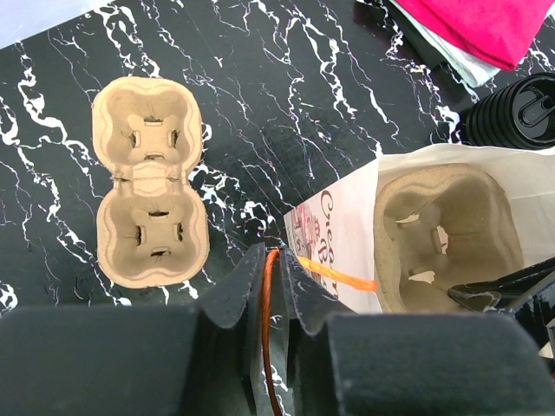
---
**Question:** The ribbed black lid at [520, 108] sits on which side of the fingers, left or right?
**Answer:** right

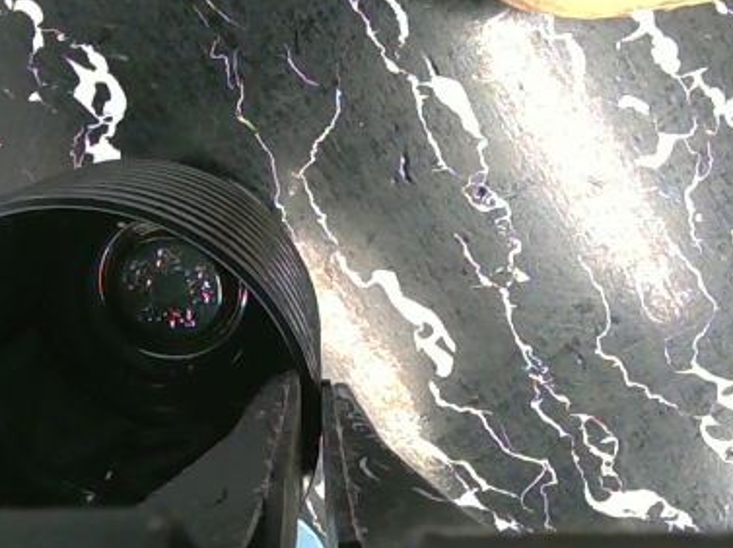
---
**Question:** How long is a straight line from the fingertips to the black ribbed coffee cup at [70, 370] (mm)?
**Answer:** 92

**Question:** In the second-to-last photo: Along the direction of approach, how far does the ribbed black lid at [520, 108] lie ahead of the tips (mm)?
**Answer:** 289

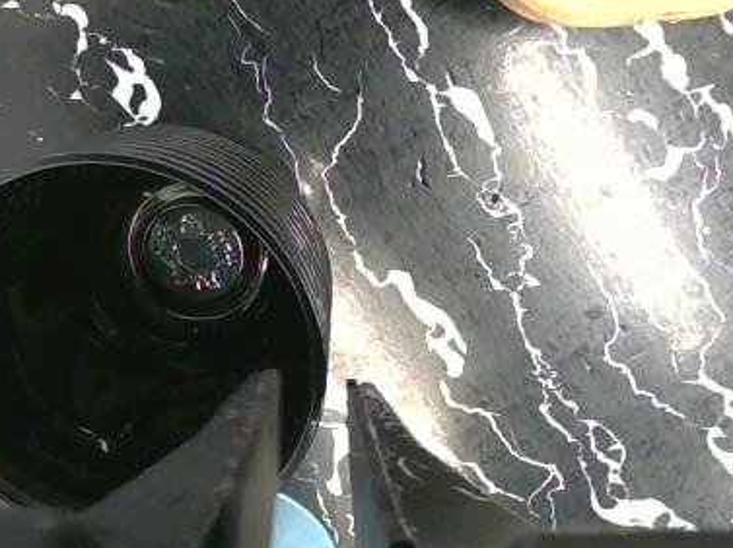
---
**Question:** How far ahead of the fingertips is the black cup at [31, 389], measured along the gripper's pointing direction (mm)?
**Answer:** 25

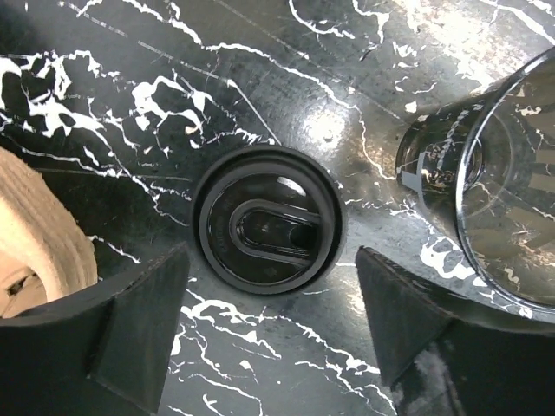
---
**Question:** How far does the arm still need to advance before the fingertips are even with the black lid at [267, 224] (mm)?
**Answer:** 43

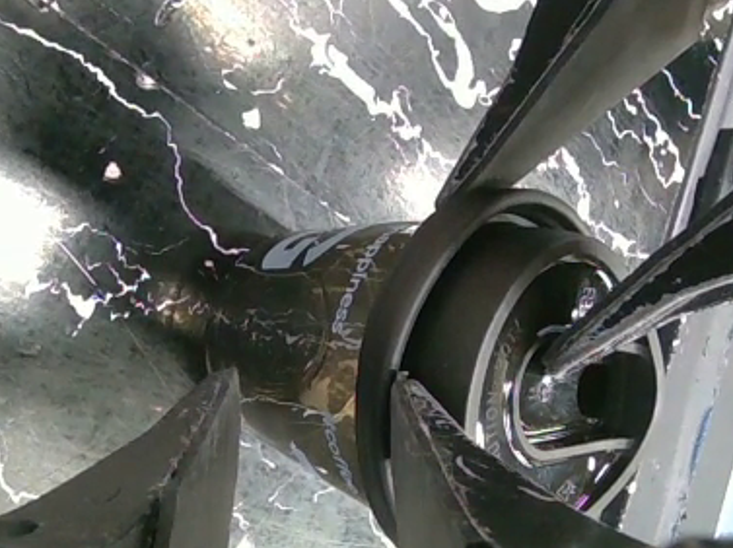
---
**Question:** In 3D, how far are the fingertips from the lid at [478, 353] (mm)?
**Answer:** 33

